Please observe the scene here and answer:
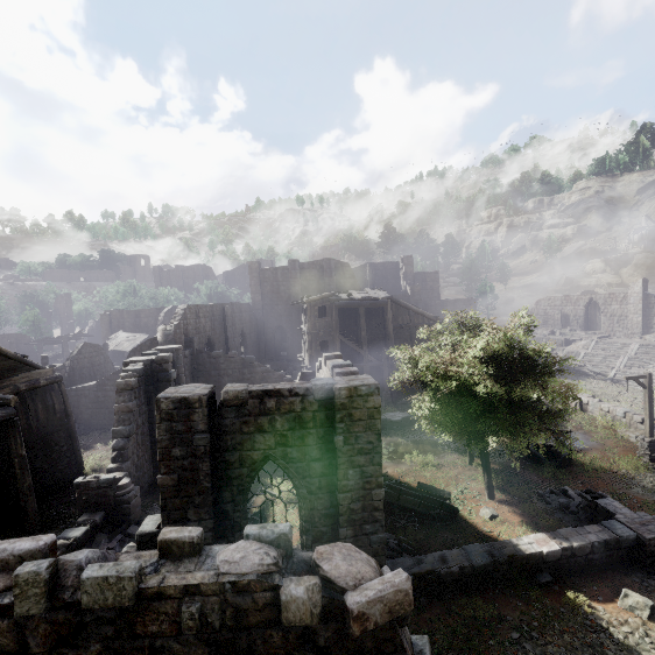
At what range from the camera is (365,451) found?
1057 cm

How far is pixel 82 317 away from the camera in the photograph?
79.8m

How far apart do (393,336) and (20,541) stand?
28.2 metres

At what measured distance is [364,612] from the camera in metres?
3.91

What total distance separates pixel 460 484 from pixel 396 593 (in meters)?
16.0

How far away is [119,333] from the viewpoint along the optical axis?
149 feet

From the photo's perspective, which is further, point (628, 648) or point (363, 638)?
point (628, 648)

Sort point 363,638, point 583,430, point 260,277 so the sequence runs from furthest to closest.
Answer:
point 260,277, point 583,430, point 363,638

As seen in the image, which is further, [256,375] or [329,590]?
[256,375]

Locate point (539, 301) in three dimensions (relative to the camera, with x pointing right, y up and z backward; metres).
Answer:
(28.08, 3.49, -48.54)

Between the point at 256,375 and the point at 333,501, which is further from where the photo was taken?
the point at 256,375

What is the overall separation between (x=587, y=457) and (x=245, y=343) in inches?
1280

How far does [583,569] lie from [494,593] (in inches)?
131

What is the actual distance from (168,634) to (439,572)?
32.6ft

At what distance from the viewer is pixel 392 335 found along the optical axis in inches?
1216

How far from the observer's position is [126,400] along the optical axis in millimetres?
17543

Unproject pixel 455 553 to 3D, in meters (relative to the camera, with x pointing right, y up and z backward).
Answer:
(4.09, -7.20, -11.94)

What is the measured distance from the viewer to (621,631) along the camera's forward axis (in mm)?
9910

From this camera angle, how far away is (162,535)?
4.37 metres

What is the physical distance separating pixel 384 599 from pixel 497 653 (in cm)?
848

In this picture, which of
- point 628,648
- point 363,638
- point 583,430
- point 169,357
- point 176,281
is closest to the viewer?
point 363,638

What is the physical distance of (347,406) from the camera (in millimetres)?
10429

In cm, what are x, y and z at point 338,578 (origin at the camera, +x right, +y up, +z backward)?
(12, -272, -409)
